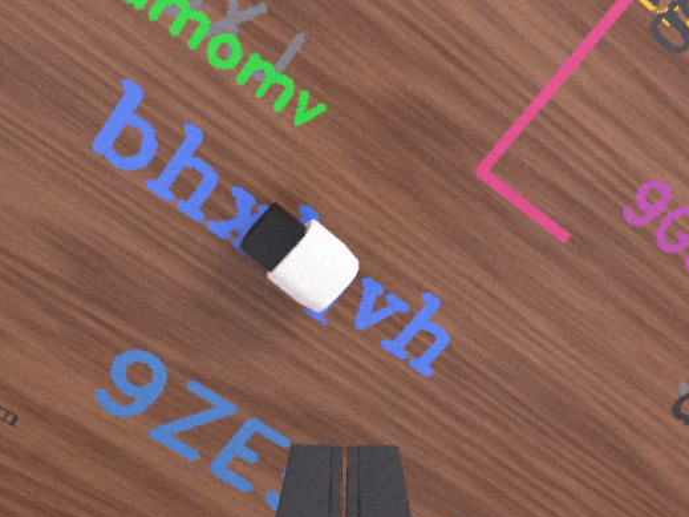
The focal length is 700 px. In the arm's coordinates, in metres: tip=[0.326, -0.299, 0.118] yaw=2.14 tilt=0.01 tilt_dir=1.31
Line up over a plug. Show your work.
Plug: at (300, 257)
Going straight down, the gripper lands at: (344, 334)
Gap right in the image: about -0.012 m
Gap up in the image: about 0.031 m
Image right, in the arm's axes = (cos(yaw), sin(yaw)) = (cos(2.14), sin(2.14)) = (-0.539, 0.842)
Image up, in the arm's axes = (-sin(yaw), cos(yaw)) = (-0.842, -0.539)
Move = gap right * image right + gap up * image up = -0.012 * (-0.539, 0.842) + 0.031 * (-0.842, -0.539) = (-0.020, -0.027) m
Target = tip + move = (0.326, -0.299) + (-0.020, -0.027) = (0.306, -0.326) m
Distance to move = sqrt((-0.020)^2 + (-0.027)^2) = 0.034 m
Already lined up (within 0.02 m)? 0.034 >= 0.02, so no
